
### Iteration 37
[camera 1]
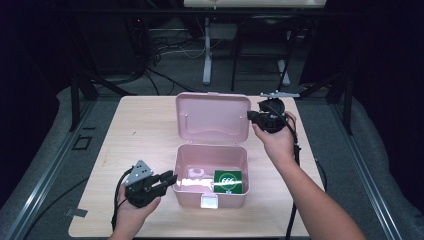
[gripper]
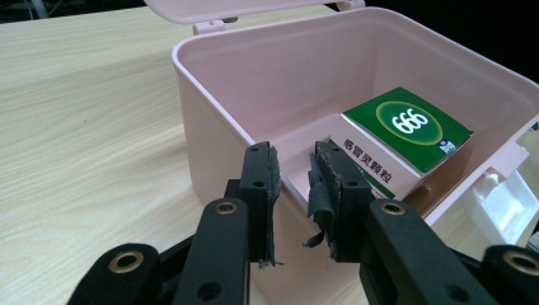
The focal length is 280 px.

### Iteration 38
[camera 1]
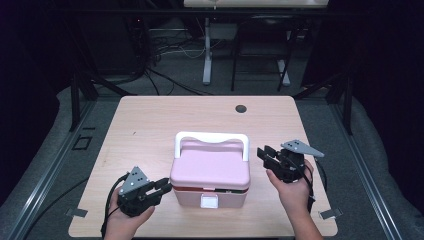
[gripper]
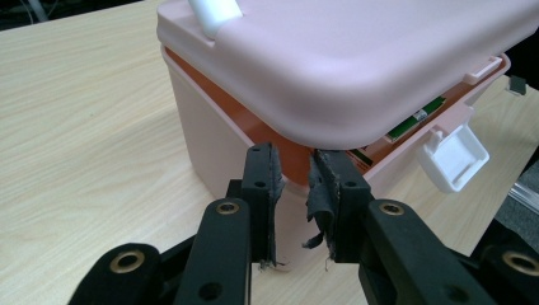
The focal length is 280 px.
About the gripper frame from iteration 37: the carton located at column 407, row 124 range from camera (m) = 0.219
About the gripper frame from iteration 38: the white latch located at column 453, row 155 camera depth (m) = 0.166
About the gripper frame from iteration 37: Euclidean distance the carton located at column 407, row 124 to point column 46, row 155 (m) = 0.311
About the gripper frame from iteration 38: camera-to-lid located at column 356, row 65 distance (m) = 0.090
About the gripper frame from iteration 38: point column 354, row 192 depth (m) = 0.075
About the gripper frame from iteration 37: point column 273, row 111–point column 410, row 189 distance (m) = 0.135
